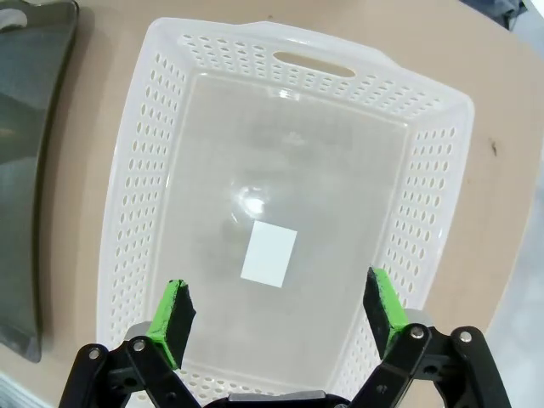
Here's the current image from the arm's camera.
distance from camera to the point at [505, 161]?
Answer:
243 mm
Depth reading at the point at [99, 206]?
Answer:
251 mm
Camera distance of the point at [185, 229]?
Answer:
252 mm
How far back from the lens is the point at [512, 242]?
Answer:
253 mm
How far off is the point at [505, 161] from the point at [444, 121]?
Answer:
121 mm
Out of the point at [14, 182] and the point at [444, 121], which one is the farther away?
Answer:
The point at [14, 182]
